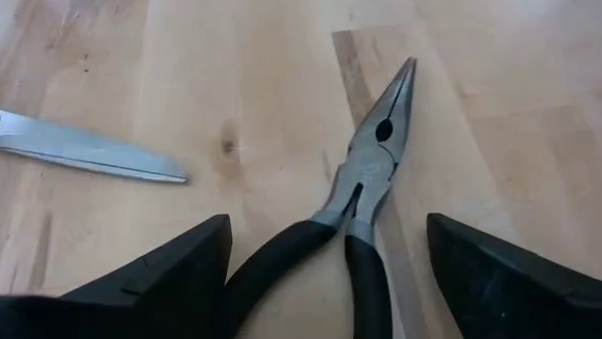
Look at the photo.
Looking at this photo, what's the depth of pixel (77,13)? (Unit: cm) ~17.1 cm.
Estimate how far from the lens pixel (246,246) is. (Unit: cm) ~11.4 cm.
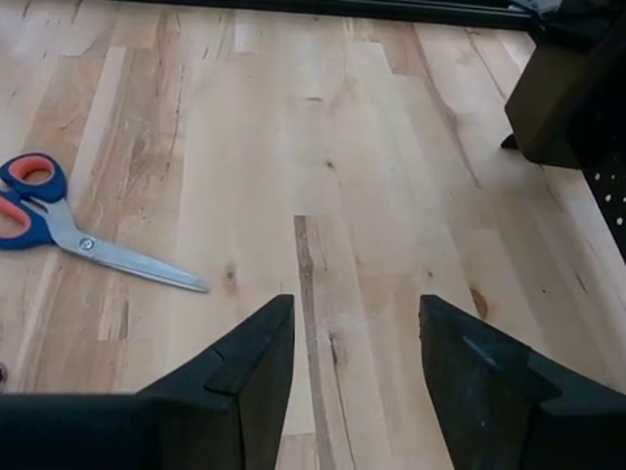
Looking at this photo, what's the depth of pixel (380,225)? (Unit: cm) ~35.0 cm.
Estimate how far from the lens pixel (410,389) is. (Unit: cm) ~27.2 cm.
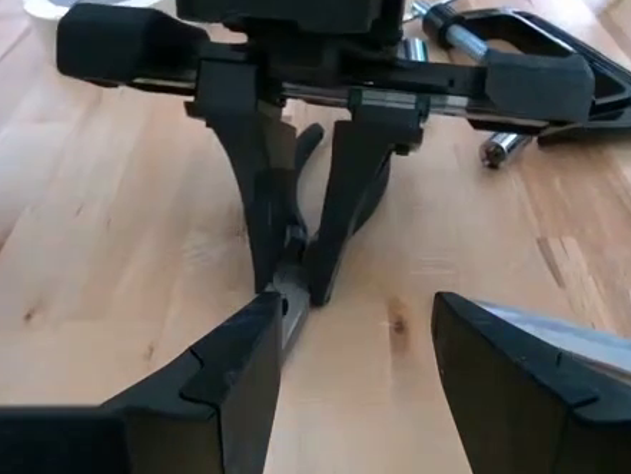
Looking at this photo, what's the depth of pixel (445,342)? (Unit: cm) ~9.8 cm.
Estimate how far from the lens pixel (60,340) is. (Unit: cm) ~18.5 cm.
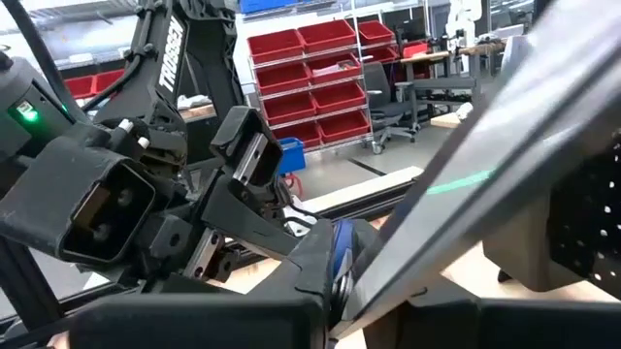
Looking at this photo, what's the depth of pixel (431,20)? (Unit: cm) ~387.8 cm.
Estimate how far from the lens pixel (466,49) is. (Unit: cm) ~315.4 cm.
